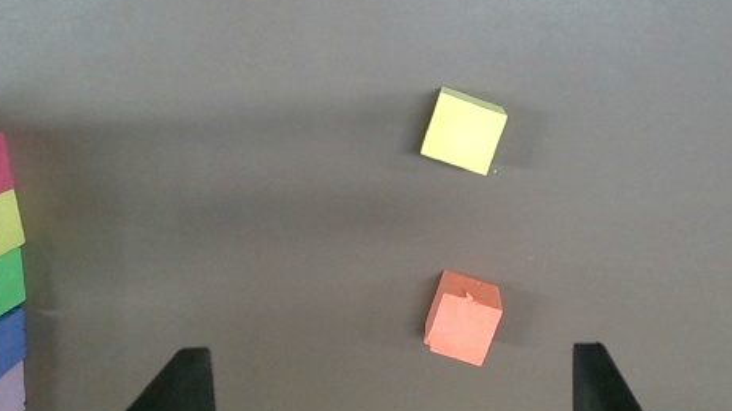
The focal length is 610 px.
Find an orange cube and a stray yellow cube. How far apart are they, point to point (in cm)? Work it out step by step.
Orange cube: pixel (465, 313), depth: about 57.4 cm
Stray yellow cube: pixel (465, 128), depth: about 54.5 cm
Gap across the image: about 17.4 cm
Depth gap = 57.4 - 54.5 = 2.9 cm
Total distance = sqrt(gap across the image^2 + depth gap^2) = sqrt(17.4^2 + 2.9^2) = 17.6 cm
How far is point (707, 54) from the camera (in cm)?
58.5
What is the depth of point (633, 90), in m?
0.593
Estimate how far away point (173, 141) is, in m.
0.615
